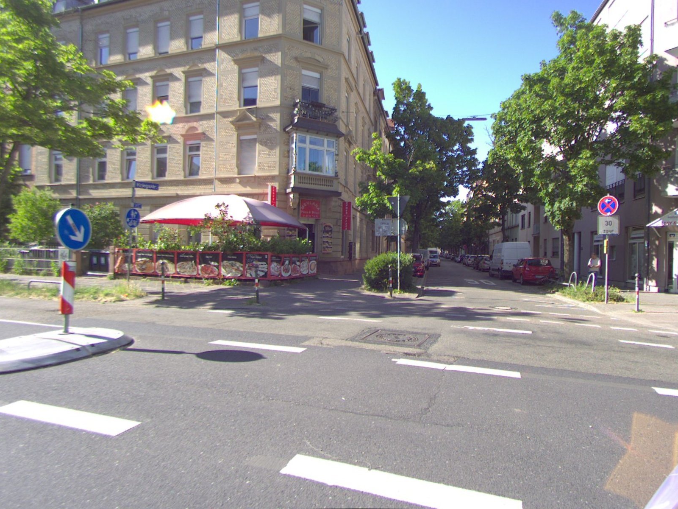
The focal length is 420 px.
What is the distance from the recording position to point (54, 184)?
28450mm

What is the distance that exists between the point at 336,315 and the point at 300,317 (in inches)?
32.4

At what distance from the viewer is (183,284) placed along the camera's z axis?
1636cm

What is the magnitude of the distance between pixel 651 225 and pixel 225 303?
59.3 ft

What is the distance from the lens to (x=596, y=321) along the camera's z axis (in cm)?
921

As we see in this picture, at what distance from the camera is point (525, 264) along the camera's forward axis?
2223cm

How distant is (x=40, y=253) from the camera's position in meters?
20.6

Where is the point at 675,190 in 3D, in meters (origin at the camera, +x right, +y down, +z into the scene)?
(13.19, -2.40, 15.81)

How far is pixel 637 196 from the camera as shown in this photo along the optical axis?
62.9ft

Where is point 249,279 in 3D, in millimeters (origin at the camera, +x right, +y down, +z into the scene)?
(-3375, 925, 16217)

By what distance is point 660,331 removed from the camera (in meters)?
8.11

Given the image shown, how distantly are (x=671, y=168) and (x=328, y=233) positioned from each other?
620 inches

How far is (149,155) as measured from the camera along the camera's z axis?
25.7m

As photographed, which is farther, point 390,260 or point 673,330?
point 390,260

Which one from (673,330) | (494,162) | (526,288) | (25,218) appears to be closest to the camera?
(673,330)

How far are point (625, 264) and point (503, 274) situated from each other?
315 inches

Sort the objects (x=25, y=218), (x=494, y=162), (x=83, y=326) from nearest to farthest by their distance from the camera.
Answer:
(x=83, y=326), (x=494, y=162), (x=25, y=218)

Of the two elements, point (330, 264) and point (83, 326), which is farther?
point (330, 264)

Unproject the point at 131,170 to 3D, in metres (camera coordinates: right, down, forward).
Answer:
(-13.00, -5.11, 27.15)

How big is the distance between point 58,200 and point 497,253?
2734cm

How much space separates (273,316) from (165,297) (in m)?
4.49

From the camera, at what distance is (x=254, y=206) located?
1892cm
